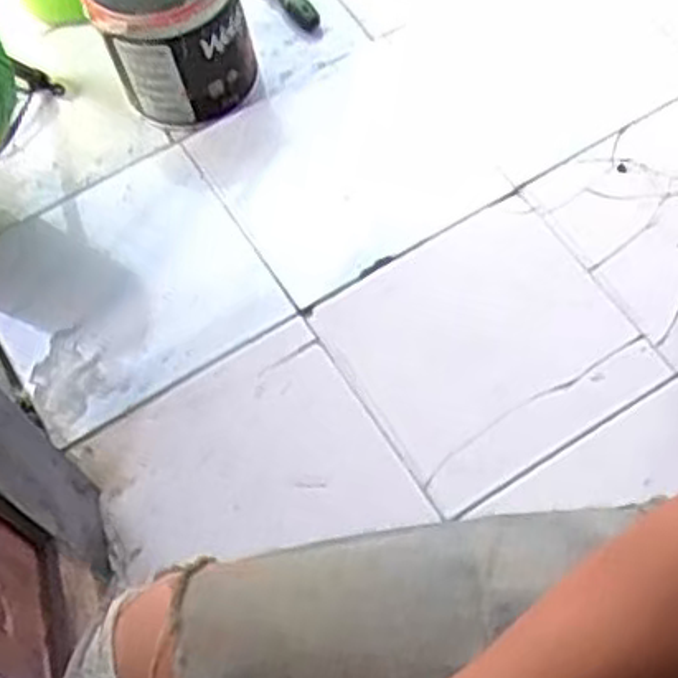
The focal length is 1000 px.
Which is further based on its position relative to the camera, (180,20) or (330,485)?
(180,20)

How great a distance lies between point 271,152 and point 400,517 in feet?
1.84

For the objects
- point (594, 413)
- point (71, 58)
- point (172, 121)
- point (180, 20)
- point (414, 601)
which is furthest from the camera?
point (71, 58)

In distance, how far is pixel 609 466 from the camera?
3.258ft

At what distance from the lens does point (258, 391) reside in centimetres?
107.1

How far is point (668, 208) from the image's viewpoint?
1.12 metres

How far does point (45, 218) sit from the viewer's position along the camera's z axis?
4.369 feet

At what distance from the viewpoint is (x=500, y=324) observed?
3.494 ft

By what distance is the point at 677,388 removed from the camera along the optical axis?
3.319ft

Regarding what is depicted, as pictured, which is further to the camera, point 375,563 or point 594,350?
point 594,350

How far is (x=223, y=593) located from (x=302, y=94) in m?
0.95

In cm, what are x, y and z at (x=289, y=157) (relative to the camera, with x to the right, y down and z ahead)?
(-6.3, -24.1, 138.1)

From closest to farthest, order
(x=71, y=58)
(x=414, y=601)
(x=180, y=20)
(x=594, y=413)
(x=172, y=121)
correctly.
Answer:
1. (x=414, y=601)
2. (x=594, y=413)
3. (x=180, y=20)
4. (x=172, y=121)
5. (x=71, y=58)

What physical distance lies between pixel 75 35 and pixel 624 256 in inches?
31.75

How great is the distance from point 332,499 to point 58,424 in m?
0.32

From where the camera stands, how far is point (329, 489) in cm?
101.9

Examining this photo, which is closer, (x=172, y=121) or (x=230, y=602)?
(x=230, y=602)

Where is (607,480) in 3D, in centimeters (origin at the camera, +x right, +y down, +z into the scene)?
(27.3, 14.4, 98.8)

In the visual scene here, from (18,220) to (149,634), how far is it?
37.25 inches

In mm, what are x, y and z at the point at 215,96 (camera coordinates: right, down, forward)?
(-147, -294, 1277)

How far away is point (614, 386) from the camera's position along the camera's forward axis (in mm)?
1015

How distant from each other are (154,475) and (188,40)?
506mm

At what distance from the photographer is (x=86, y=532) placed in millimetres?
992
